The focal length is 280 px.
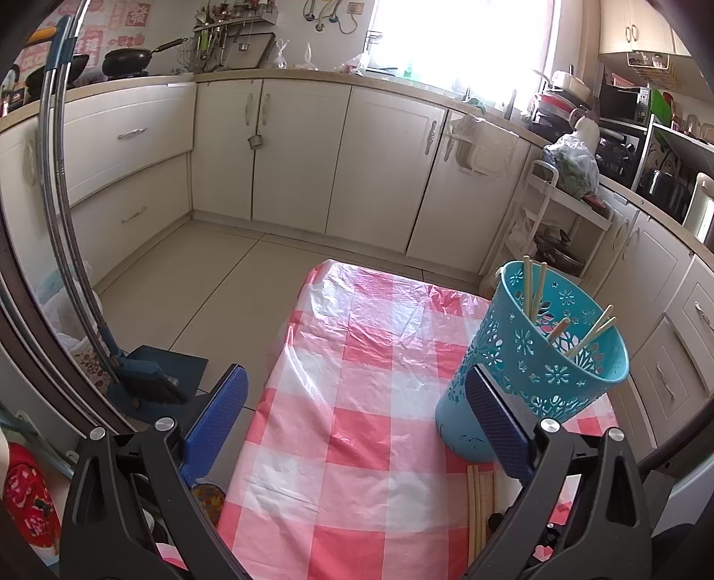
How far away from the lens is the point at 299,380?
0.247 meters

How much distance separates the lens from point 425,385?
0.904 feet

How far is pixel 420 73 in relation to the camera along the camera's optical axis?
3.814 ft

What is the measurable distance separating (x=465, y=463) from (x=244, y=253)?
113.6cm

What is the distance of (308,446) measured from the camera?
20.0 centimetres

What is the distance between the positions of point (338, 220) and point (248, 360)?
709mm

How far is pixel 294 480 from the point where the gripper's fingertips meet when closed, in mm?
130

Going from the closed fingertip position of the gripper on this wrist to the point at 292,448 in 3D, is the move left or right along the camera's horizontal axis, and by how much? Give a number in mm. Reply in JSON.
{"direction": "left", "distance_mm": 51}

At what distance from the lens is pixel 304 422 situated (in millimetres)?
216

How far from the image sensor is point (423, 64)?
3.696 ft

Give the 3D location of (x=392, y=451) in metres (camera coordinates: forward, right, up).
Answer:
(0.211, 0.033, -0.142)

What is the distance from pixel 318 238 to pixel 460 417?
3.684 ft

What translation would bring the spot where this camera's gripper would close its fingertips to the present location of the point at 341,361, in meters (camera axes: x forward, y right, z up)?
(0.148, -0.014, -0.040)

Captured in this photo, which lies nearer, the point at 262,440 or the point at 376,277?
the point at 262,440

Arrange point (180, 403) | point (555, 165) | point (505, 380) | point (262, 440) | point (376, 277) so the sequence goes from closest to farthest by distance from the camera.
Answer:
1. point (505, 380)
2. point (262, 440)
3. point (376, 277)
4. point (180, 403)
5. point (555, 165)

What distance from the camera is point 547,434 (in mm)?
58

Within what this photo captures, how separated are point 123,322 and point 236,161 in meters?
0.813

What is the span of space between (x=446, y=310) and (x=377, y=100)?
34.14 inches

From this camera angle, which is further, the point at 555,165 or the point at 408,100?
the point at 408,100

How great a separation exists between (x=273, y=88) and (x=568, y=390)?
1206mm

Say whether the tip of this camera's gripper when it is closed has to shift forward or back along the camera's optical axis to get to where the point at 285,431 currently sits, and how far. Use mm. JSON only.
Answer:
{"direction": "forward", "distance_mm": 74}

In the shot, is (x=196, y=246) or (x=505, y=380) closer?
(x=505, y=380)

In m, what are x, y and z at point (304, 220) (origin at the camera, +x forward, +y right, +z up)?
(1.194, -0.227, 0.313)

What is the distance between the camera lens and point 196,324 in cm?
78.1

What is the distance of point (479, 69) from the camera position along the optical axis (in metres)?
1.078

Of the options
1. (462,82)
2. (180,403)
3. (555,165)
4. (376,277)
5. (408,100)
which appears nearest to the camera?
(376,277)

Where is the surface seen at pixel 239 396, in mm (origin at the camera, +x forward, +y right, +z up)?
(103, -49, -45)
